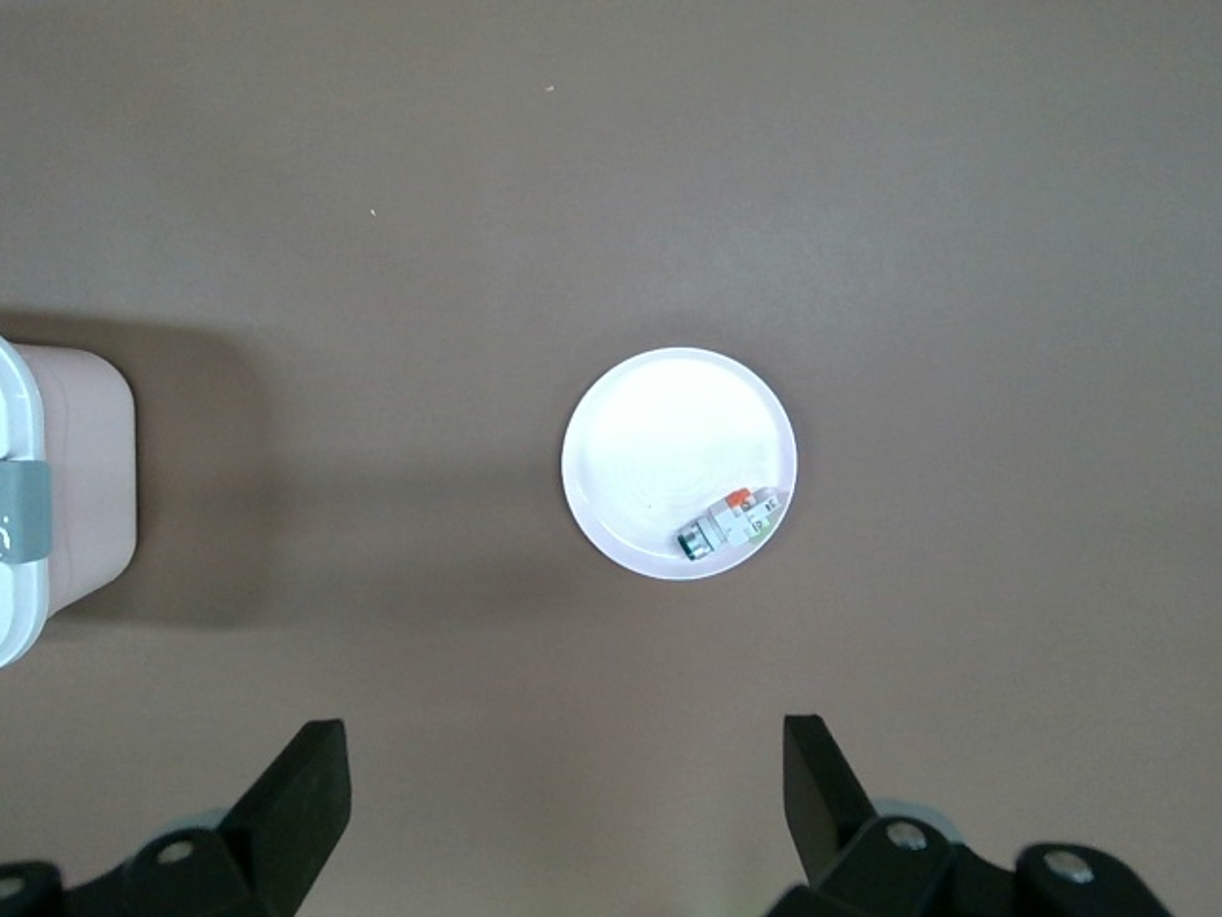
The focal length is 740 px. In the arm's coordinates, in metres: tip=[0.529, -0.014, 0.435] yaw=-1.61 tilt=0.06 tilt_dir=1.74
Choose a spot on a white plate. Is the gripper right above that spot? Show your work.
White plate: pixel (680, 428)
Where the gripper would land: (627, 466)
Offset right in the picture ≈ 0.042 m
Offset up in the picture ≈ 0.030 m
Picture right, in the arm's axes = (cos(yaw), sin(yaw)) = (cos(-1.61), sin(-1.61)) = (-0.039, -0.999)
Picture up, in the arm's axes = (-sin(yaw), cos(yaw)) = (0.999, -0.039)
Move = offset right × picture right + offset up × picture up = 0.042 × (-0.039, -0.999) + 0.030 × (0.999, -0.039) = (0.028, -0.043) m
New position = tip + move = (0.529, -0.014) + (0.028, -0.043) = (0.557, -0.057) m
Length of the move = √(0.028² + (-0.043)²) = 0.051 m
Lined up (within 0.02 m)? 0.051 ≥ 0.02, so no
